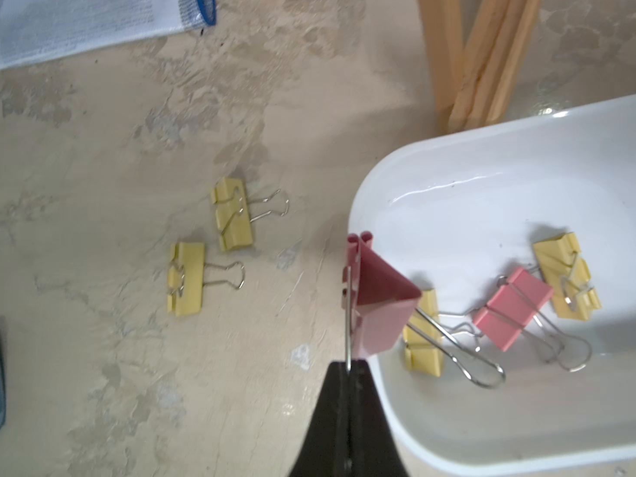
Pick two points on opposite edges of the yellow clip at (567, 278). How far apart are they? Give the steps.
Actual size ≈ 2.8 cm
Edge pixels: (551, 285), (589, 271)
Apparent size = √((589 - 551)² + (285 - 271)²) = 40 px
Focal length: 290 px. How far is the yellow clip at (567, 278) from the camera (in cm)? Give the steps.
Distance from the camera = focal length · actual size / apparent size = 290 · 2.8 / 40 = 20.3 cm
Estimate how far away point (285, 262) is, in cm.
22.6
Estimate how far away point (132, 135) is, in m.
0.248
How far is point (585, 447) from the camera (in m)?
0.143
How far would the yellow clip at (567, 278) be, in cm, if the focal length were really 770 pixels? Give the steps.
Distance from the camera = focal length · actual size / apparent size = 770 · 2.8 / 40 = 53.9 cm
